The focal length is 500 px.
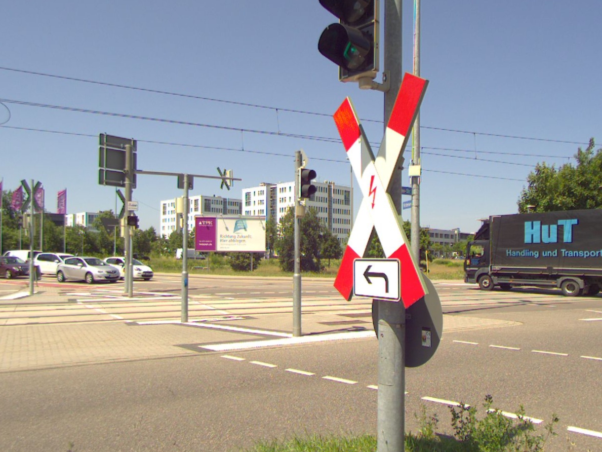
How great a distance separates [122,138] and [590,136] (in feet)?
121

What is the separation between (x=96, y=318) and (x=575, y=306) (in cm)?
1382

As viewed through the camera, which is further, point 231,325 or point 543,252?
point 543,252

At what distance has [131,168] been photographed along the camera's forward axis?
857 inches

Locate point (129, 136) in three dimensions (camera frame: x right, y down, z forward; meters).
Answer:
(-7.66, -3.81, 22.11)

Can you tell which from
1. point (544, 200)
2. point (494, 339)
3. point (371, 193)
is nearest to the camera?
point (371, 193)

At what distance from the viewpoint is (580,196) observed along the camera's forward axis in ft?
128

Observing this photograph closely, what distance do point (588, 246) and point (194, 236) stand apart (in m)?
42.0

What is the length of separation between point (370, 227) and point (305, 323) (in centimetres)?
808

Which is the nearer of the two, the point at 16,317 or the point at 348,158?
the point at 348,158

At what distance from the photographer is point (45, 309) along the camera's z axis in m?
14.3

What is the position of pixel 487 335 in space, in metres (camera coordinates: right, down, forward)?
(3.43, 1.94, 9.22)

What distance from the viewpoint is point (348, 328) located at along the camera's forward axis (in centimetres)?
992

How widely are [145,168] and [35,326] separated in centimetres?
1297

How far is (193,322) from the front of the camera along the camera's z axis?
11.1 meters

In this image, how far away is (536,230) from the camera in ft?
78.0

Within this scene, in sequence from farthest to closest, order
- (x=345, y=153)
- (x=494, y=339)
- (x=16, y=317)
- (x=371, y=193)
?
(x=16, y=317)
(x=494, y=339)
(x=345, y=153)
(x=371, y=193)

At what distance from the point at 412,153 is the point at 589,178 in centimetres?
3207

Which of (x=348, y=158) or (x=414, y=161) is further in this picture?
(x=414, y=161)

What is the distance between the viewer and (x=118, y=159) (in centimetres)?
2173

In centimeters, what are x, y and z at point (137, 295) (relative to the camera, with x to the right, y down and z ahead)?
(-621, 252, 1869)

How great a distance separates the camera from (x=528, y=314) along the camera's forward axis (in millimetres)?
12539

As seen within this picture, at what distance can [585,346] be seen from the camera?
812cm
